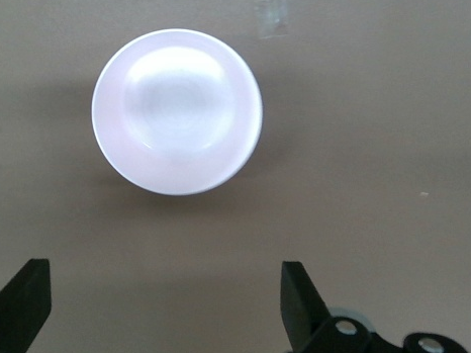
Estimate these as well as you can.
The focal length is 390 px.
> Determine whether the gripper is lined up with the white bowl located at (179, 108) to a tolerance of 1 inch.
No
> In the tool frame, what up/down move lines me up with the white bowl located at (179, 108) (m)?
0.06 metres up.
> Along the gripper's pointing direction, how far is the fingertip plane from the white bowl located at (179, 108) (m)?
Roughly 0.17 metres.
